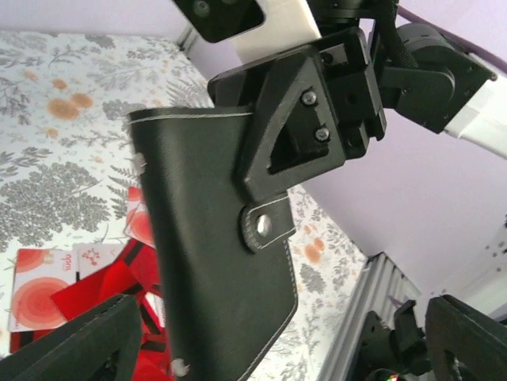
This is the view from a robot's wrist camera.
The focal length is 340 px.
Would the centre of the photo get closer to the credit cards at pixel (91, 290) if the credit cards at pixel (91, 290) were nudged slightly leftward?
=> no
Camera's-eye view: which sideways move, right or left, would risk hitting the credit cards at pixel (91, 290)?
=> left
